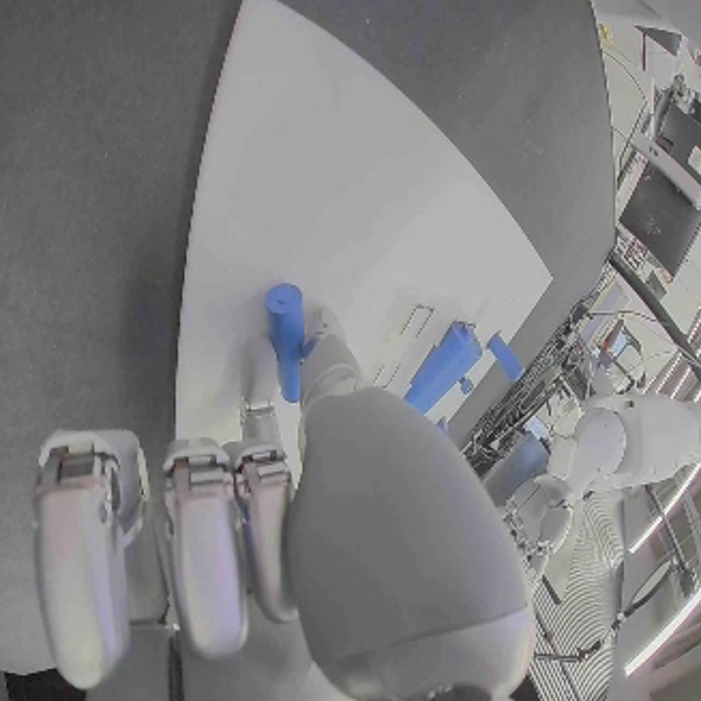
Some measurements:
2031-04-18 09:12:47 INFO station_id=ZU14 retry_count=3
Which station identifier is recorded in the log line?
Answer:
The recorded station identifier is ZU14.
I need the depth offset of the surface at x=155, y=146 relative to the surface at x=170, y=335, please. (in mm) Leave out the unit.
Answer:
-36
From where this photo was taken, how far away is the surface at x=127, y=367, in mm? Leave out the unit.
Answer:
95
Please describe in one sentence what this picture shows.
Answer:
A robotic hand holds a blue cylindrical object above a pale surface on which other blue parts lie, with a cluttered workspace full of cables and equipment at the right.
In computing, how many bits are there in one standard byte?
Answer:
Eight bits.
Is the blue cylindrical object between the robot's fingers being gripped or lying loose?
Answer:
It appears to be gripped between the fingers.
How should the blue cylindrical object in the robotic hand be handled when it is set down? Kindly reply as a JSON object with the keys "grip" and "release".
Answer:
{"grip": "Hold it steadily between the fingers without squeezing excessively.", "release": "Lower it onto the surface and open the fingers slowly so that it does not roll away."}
